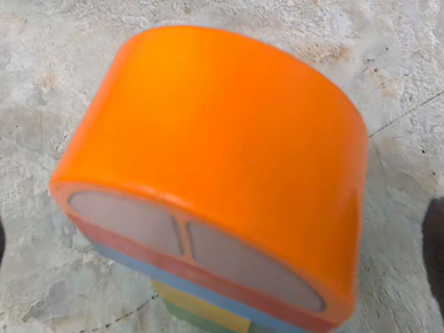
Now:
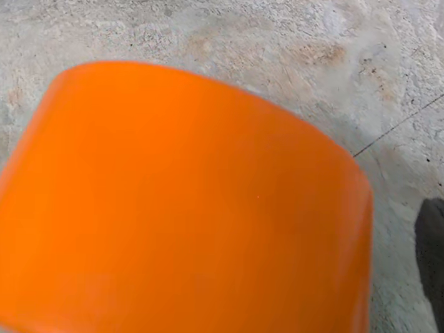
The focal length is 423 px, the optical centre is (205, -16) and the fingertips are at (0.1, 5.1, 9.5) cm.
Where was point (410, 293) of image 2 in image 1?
[403, 266]
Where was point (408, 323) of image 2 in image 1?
[401, 292]
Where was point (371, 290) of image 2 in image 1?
[366, 259]
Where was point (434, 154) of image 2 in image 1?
[429, 146]
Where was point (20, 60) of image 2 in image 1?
[53, 49]
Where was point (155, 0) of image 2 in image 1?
out of view
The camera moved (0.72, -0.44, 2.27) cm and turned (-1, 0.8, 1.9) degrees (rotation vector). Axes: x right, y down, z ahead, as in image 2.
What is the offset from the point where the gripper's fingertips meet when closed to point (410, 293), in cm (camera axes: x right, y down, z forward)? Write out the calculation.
In image 1: (403, 266)
Lens distortion: small
With the camera's turn undone = (403, 266) rotated by (1, -0.8, -1.9) degrees = (403, 247)
Disparity in y = 247 − 293 = -46 px
Pixels from centre = 247 − (-16) = 263 px
Depth = (focal length × move down − pixels from centre × move ahead) ÷ disparity = (423 × (-0.44) − 263 × 2.27) ÷ (-46) = (-186.12 − 597.01) ÷ (-46) = -783.13 ÷ (-46) = 17.0 cm
Right of the camera ≈ 8.2 cm
Down from the camera ≈ 11.6 cm
From the fingertips = (right, down, depth) − fingertips = (8.2, 11.6, 17.0) − (0.1, 5.1, 9.5) = (8.1, 6.5, 7.5) cm
Would closing now pinch that exact spot? no
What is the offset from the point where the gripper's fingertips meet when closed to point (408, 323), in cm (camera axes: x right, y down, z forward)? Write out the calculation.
In image 1: (401, 292)
Lens distortion: small
With the camera's turn undone = (401, 292) rotated by (1, -0.8, -1.9) degrees = (401, 273)
Disparity in y = 273 − 323 = -50 px
Pixels from centre = 273 − (-16) = 289 px
Depth = (focal length × move down − pixels from centre × move ahead) ÷ disparity = (423 × (-0.44) − 289 × 2.27) ÷ (-50) = (-186.12 − 656.03) ÷ (-50) = -842.15 ÷ (-50) = 16.8 cm
Right of the camera ≈ 8.1 cm
Down from the camera ≈ 12.6 cm
From the fingertips = (right, down, depth) − fingertips = (8.1, 12.6, 16.8) − (0.1, 5.1, 9.5) = (8.0, 7.5, 7.3) cm
Would closing now pinch that exact spot? no
